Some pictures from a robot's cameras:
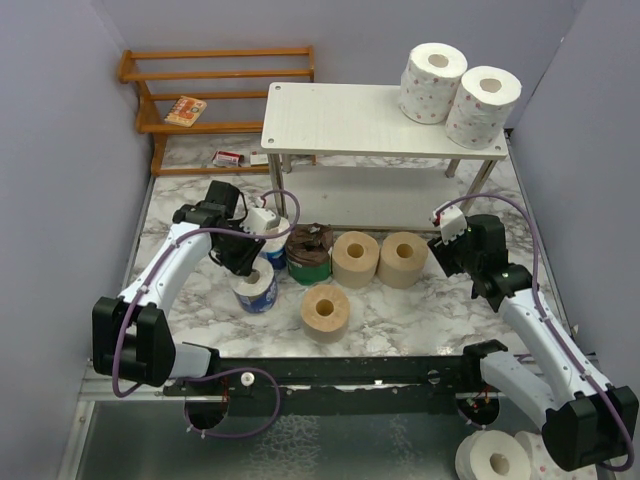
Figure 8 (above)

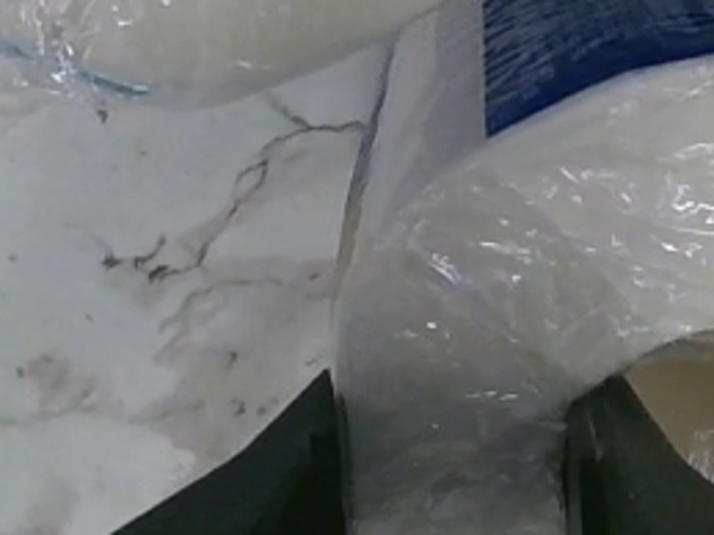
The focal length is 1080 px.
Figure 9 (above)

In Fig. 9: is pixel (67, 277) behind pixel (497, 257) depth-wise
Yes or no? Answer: yes
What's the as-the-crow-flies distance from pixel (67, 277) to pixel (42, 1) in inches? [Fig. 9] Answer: 5.9 inches
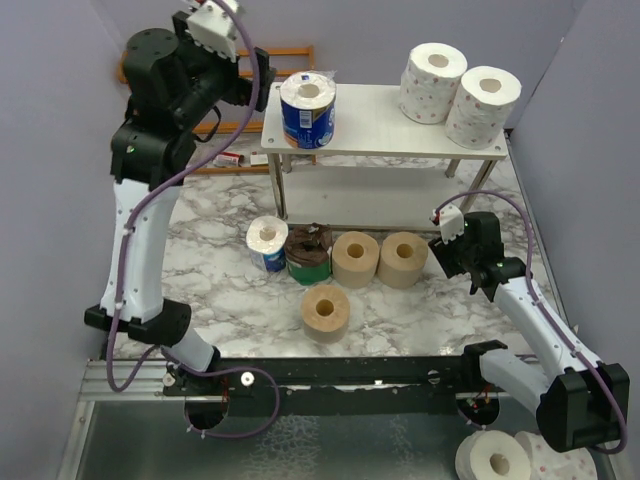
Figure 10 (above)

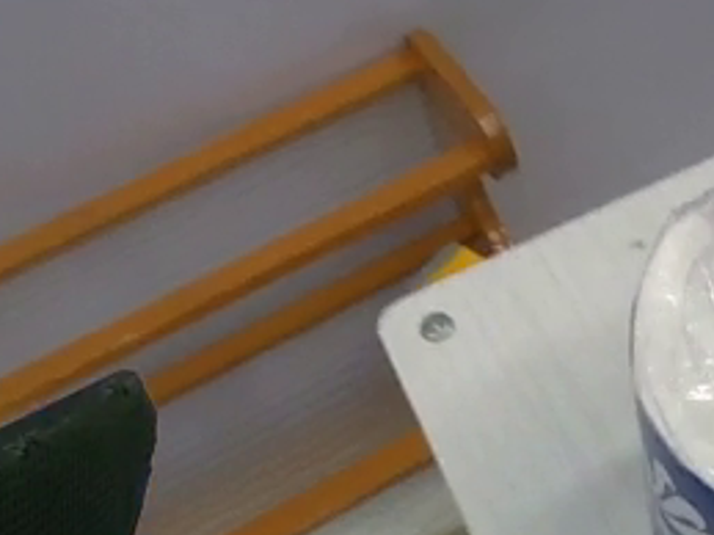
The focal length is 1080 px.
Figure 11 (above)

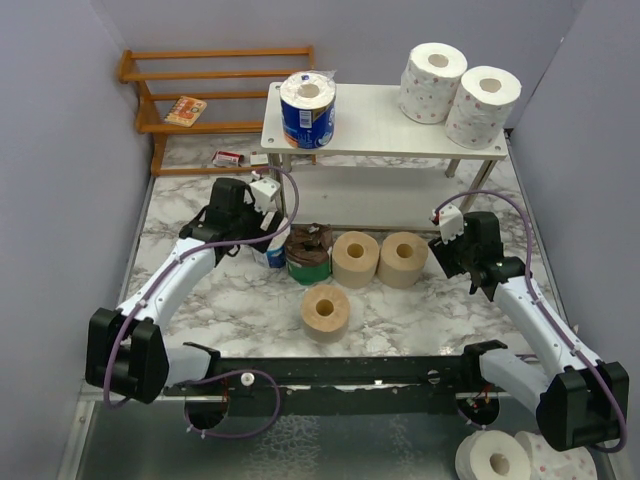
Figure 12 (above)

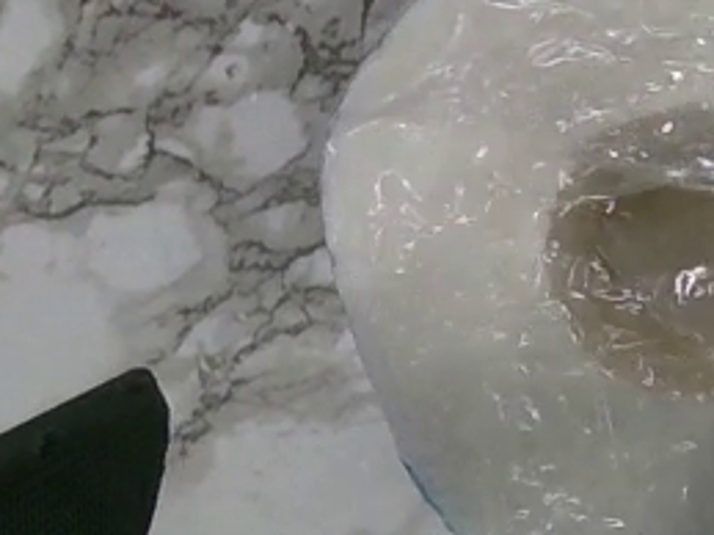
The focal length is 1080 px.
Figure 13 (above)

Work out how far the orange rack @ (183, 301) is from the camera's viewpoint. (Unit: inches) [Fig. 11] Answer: 20.0 inches
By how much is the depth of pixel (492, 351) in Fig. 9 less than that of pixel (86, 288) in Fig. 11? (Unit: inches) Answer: 18.2 inches
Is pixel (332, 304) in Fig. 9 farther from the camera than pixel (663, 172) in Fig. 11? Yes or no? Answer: no
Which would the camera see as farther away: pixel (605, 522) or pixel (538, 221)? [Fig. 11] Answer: pixel (538, 221)
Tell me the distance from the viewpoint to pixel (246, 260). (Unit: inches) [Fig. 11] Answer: 20.2 inches
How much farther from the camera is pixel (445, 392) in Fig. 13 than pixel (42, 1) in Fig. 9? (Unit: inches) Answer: 2.1 inches
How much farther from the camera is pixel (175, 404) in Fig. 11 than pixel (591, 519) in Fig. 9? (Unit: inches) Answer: 21.8 inches
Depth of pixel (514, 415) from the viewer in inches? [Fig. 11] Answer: 14.0 inches
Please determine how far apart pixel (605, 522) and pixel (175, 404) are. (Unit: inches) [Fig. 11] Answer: 15.4 inches
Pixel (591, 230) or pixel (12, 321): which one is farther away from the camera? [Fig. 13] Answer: pixel (12, 321)
